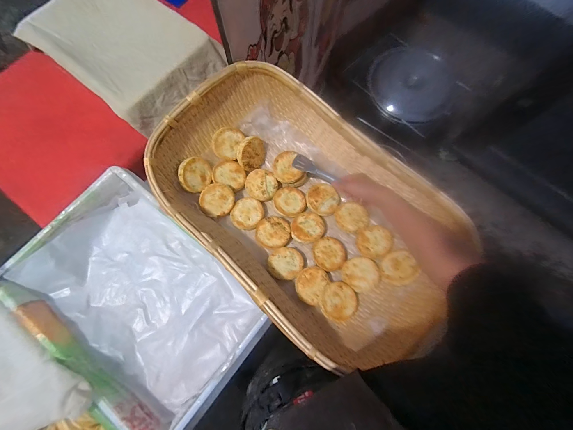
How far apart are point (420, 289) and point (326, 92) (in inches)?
71.75

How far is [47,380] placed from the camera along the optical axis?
56.1 centimetres

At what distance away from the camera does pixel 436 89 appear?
4.879 feet

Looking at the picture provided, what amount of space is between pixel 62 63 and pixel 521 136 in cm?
210.4

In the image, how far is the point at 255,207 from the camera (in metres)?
0.767

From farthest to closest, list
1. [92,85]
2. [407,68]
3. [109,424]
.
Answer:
[407,68] > [92,85] > [109,424]

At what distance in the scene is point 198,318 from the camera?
708 millimetres

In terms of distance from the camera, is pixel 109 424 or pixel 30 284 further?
pixel 30 284

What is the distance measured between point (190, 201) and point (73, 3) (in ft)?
3.462

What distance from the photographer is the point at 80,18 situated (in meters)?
1.023

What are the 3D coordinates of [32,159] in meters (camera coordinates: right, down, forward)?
(-0.948, -0.206, 0.954)

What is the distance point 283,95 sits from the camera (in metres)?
0.760

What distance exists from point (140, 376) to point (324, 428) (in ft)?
1.903

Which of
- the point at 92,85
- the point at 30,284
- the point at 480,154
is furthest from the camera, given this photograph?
the point at 480,154

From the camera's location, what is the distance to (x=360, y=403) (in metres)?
0.301

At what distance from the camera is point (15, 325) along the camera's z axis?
23.65 inches

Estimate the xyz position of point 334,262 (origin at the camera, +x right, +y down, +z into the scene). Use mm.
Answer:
(135, 135, 722)

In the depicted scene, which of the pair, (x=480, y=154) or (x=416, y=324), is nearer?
(x=416, y=324)

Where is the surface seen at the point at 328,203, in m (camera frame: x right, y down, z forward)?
(0.133, -0.037, 0.800)

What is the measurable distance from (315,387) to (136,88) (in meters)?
1.032

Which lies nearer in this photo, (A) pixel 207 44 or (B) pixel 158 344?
(B) pixel 158 344

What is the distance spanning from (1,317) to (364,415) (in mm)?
834

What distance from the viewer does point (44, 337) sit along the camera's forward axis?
0.600 metres
